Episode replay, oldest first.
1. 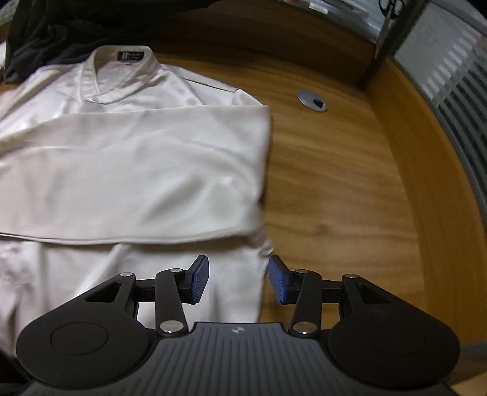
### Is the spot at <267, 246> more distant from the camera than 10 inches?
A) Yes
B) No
B

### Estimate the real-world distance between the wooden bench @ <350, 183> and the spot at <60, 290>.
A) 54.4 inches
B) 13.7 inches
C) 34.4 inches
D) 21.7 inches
B

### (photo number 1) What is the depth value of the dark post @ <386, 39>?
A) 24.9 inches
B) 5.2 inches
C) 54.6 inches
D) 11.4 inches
D

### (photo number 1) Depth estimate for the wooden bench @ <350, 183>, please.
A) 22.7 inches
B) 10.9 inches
B

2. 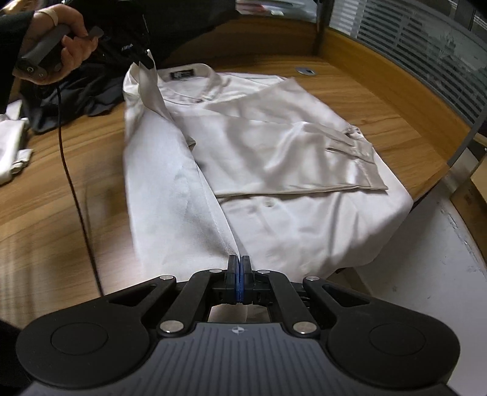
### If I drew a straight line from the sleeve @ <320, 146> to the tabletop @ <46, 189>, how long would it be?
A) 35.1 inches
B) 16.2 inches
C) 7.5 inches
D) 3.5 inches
B

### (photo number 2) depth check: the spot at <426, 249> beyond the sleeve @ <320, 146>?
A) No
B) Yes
B

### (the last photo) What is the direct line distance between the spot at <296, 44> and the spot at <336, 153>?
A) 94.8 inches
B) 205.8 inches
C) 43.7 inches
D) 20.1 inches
D

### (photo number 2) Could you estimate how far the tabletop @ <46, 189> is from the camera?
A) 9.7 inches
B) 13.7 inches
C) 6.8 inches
A

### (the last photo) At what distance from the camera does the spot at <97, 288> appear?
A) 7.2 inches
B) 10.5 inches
A

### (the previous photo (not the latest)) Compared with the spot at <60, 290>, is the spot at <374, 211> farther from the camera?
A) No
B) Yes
B

